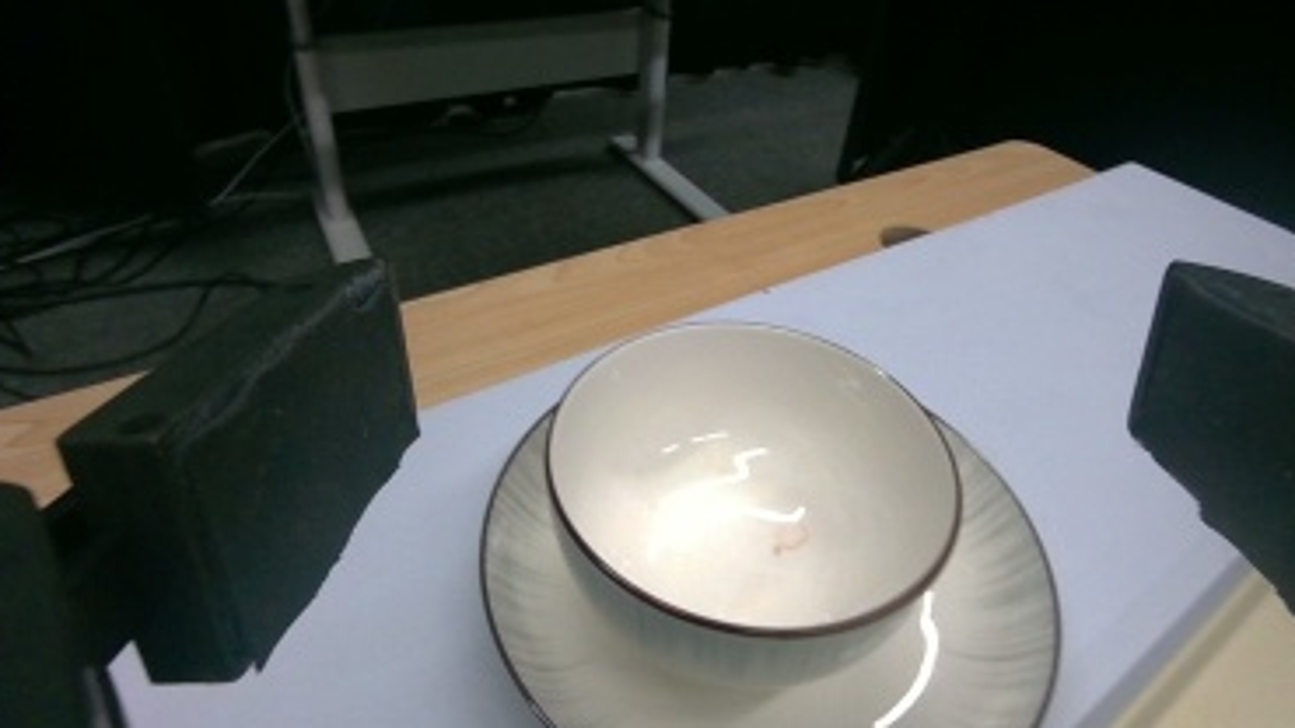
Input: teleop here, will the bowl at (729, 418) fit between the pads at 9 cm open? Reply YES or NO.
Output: NO.
